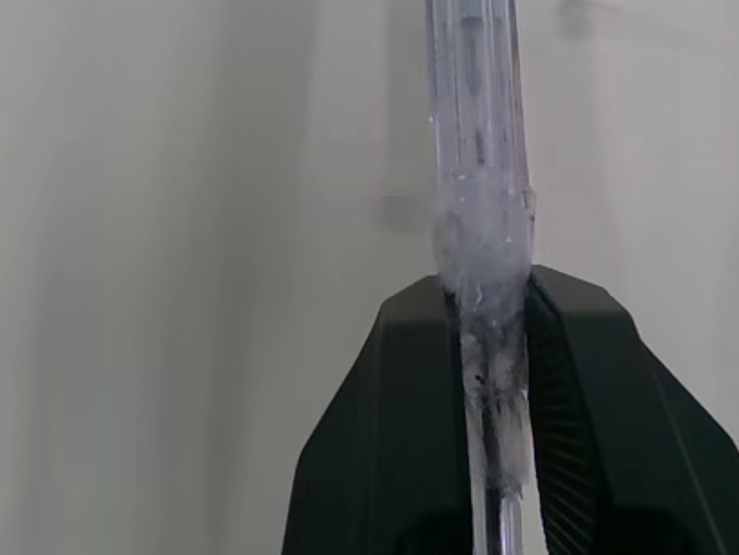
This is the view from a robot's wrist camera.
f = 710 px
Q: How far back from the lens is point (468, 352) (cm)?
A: Maybe 8.7 cm.
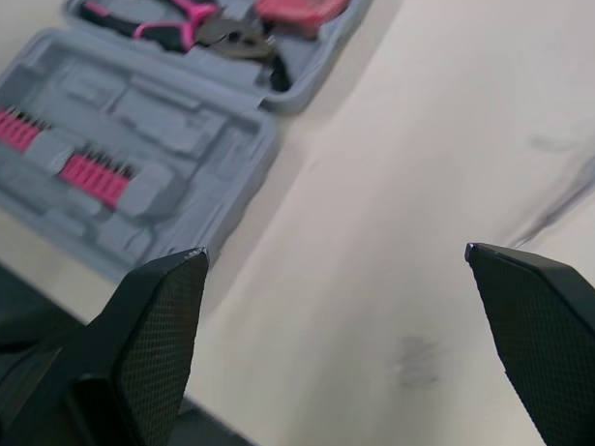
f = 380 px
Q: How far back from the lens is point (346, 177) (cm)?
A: Maybe 22.2 cm.
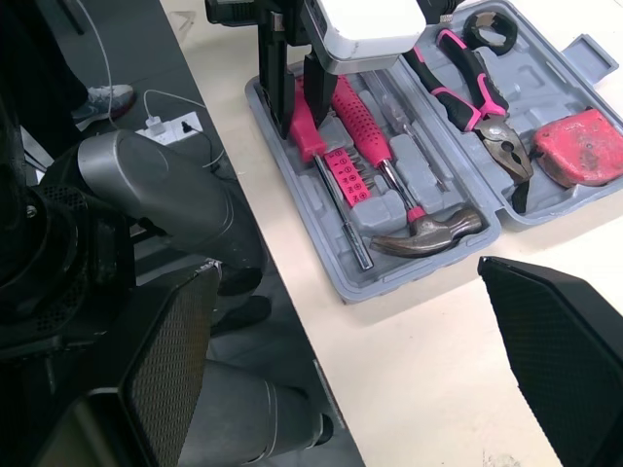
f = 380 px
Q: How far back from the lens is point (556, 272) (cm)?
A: Maybe 8.0 cm.
